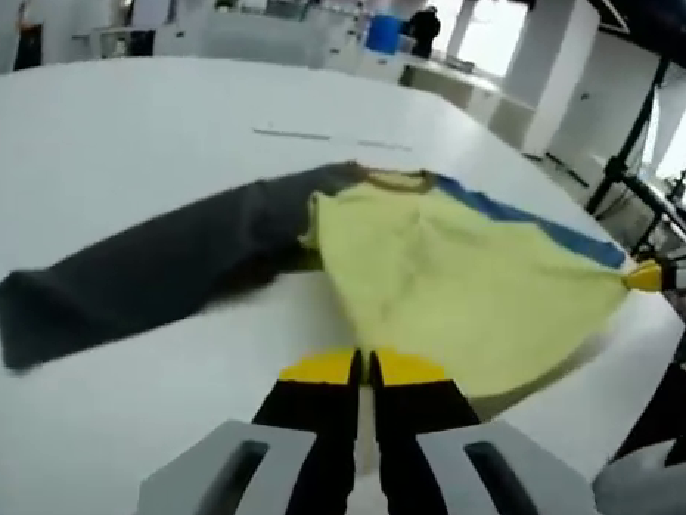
Find the distance between the white tabletop located at <99, 151> and the camera. I need it in centimeters. Answer in a sentence. Answer: The camera sees the white tabletop located at <99, 151> at a depth of 34.1 centimetres.
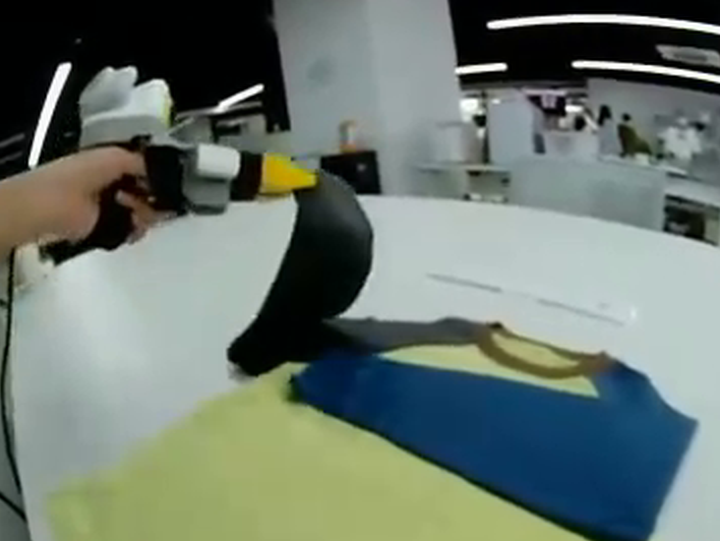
Find the distance between point <533, 145> and the camera. I need it in centimeters. Answer in a sentence. Answer: The camera sees point <533, 145> at a depth of 243.9 centimetres.
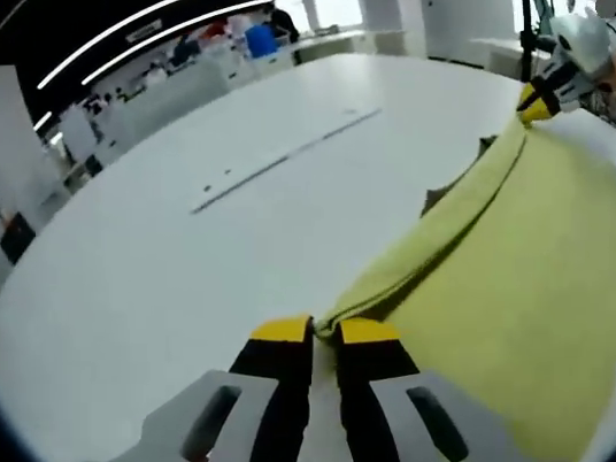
Find the distance between point <425, 39> and the camera. I need it in centimeters. Answer in a sentence. Answer: The camera sees point <425, 39> at a depth of 303.3 centimetres.
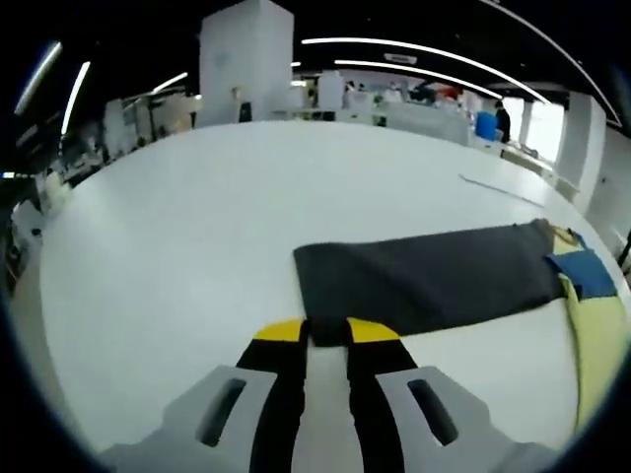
Find the distance between the grey sleeve located at <424, 276> and the camera. I need it in centimeters. Answer in a sentence. Answer: The camera sees the grey sleeve located at <424, 276> at a depth of 16.9 centimetres.
